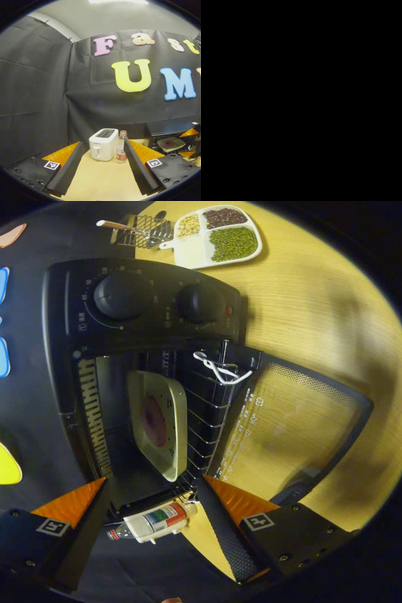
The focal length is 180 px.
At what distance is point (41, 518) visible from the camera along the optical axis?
43mm

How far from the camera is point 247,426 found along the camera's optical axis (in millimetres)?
196

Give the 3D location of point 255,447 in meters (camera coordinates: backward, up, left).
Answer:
(-0.192, -0.057, -0.064)

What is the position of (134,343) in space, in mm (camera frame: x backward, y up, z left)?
(-105, 44, 41)

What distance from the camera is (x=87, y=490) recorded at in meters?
0.097

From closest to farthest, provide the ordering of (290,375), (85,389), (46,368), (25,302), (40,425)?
(46,368), (85,389), (290,375), (25,302), (40,425)

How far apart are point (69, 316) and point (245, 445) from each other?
0.213 meters

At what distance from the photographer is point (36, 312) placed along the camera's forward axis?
213mm

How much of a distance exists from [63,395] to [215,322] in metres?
0.136

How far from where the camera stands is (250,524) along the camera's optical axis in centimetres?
6.9

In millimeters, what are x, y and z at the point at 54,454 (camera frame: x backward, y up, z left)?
(-390, -190, 436)

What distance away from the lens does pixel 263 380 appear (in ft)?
0.564

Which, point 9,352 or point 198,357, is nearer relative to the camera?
point 198,357

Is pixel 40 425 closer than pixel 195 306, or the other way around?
pixel 195 306

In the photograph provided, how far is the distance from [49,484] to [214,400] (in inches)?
26.01

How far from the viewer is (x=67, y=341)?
3.00 inches

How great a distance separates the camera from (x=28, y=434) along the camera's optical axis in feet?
1.030

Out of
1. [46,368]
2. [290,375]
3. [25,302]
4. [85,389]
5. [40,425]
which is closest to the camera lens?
[46,368]

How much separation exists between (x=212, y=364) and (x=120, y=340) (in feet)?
0.246

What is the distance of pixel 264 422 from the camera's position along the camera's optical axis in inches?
7.09

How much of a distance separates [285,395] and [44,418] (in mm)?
533

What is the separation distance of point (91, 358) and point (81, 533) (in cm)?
11.9
